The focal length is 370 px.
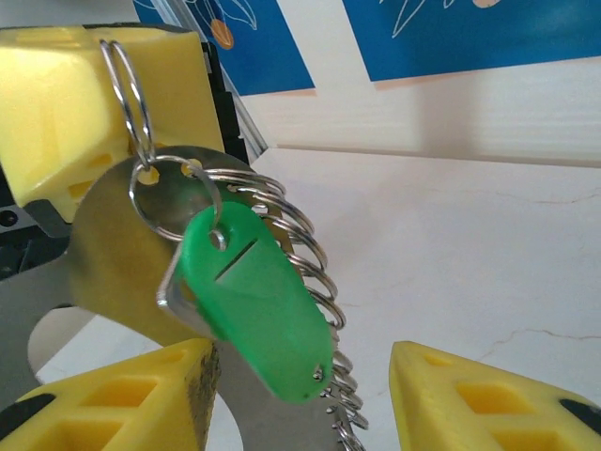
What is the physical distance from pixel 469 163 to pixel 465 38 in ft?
0.57

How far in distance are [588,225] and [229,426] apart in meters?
0.44

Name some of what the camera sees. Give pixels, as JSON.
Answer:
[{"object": "green-headed key", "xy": [254, 301]}, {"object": "thin wire ring", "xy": [127, 89]}]

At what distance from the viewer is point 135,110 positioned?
0.07 m

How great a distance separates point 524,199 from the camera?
0.45 meters

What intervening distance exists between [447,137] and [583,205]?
0.688 feet

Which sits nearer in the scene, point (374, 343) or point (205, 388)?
point (205, 388)

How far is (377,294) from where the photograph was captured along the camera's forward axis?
44.3 cm

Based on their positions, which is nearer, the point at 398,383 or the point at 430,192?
the point at 398,383

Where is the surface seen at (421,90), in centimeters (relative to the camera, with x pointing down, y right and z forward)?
(-19.4, 17.6, 52.8)

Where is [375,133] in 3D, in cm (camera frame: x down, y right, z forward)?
(-16.1, 13.5, 65.0)

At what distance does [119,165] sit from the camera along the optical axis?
78 millimetres

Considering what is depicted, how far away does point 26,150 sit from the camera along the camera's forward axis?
7.3cm

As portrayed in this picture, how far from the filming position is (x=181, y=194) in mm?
81

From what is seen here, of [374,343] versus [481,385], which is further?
[374,343]

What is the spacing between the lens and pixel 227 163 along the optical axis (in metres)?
0.09

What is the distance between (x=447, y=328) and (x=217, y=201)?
357 mm

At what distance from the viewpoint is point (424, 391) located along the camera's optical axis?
0.228 ft
